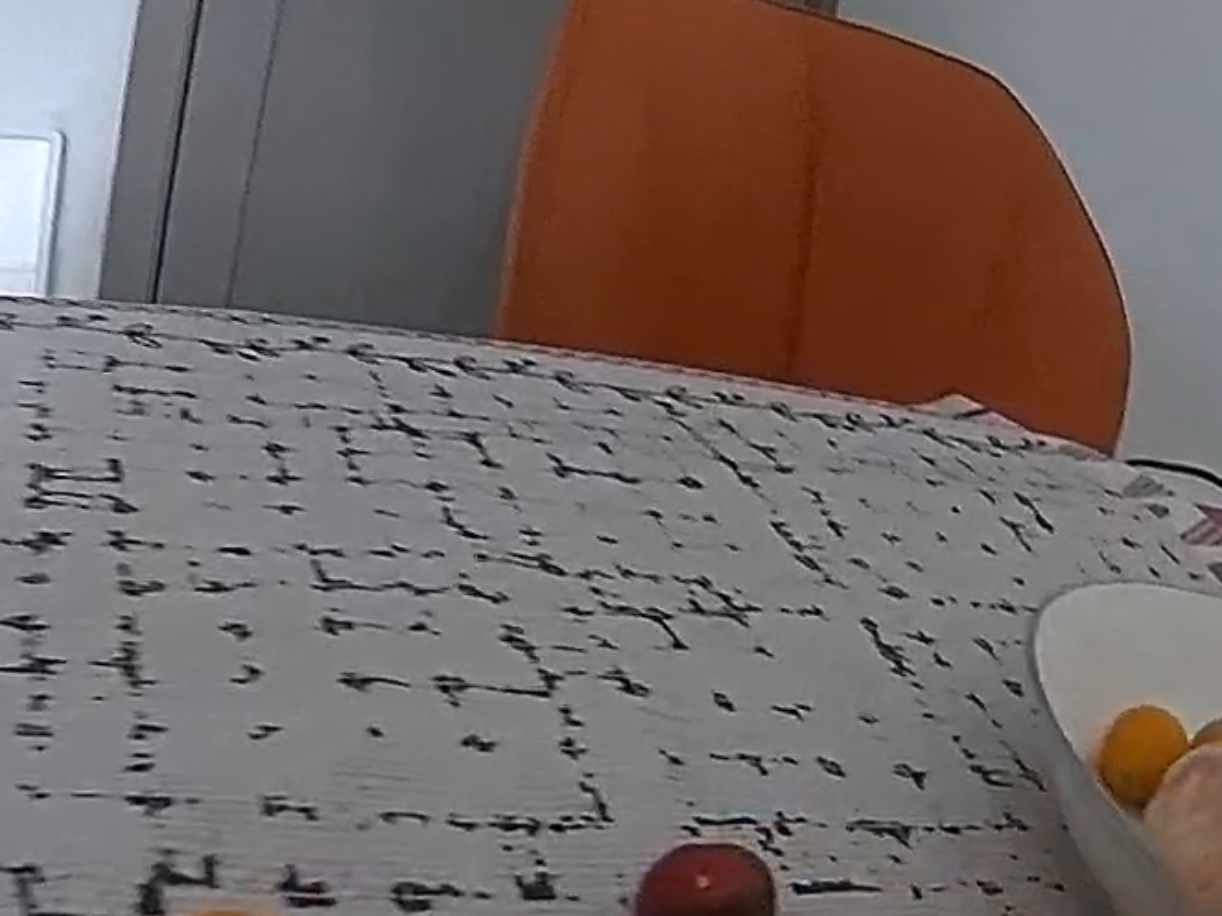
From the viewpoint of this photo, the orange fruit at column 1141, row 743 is 30 cm away.
